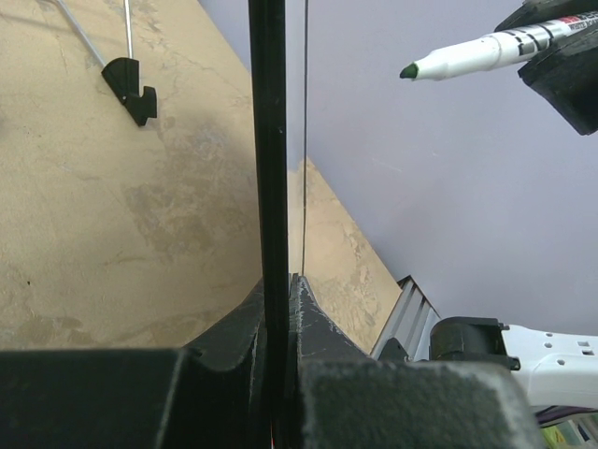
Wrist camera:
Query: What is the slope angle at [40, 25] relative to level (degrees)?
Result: roughly 0°
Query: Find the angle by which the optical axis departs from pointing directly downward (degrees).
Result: roughly 60°
